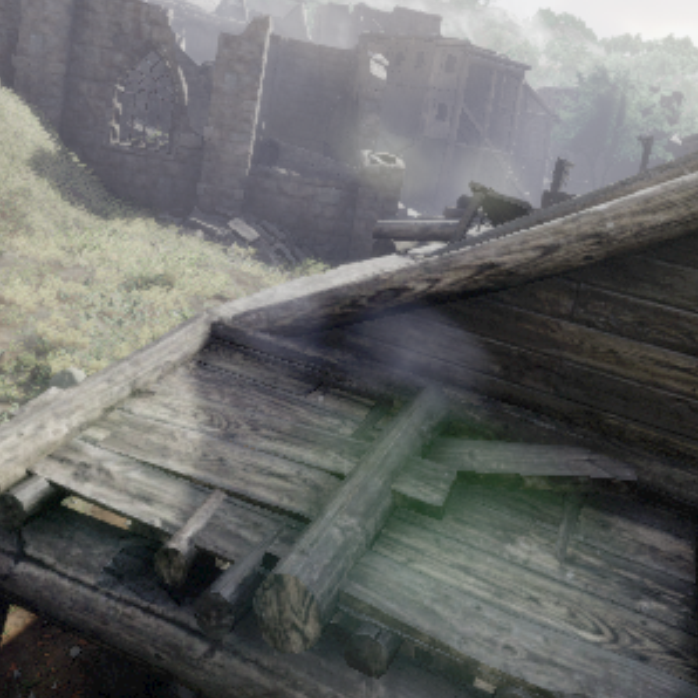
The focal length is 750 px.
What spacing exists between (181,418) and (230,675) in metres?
1.90

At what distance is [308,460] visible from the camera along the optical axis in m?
5.22

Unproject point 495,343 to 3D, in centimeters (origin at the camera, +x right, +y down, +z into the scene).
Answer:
(114, -7, 574)

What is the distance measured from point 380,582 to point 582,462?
1.73 m

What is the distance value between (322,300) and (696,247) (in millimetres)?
2925

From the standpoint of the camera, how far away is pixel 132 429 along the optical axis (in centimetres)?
551

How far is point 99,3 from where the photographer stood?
2049cm

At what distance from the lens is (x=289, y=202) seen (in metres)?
22.8

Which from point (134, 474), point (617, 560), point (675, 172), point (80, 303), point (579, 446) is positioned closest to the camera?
point (617, 560)

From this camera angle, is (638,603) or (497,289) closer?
(638,603)

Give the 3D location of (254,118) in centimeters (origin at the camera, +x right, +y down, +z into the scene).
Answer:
(-276, -685, 2159)

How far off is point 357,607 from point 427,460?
1272 millimetres

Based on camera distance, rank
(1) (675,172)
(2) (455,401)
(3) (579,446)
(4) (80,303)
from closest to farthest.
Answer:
(3) (579,446) < (2) (455,401) < (1) (675,172) < (4) (80,303)

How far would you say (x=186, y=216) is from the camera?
21921 mm

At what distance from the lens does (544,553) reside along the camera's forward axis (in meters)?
4.75

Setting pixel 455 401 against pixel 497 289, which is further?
pixel 455 401

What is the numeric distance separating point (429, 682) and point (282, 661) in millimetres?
783

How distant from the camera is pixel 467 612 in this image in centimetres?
424

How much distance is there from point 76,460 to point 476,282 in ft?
9.81

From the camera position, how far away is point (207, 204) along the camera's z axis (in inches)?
881

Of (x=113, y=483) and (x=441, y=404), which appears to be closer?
(x=113, y=483)

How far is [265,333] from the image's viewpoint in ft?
21.6

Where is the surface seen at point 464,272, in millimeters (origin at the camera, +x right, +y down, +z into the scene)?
(878, -585, 5531)
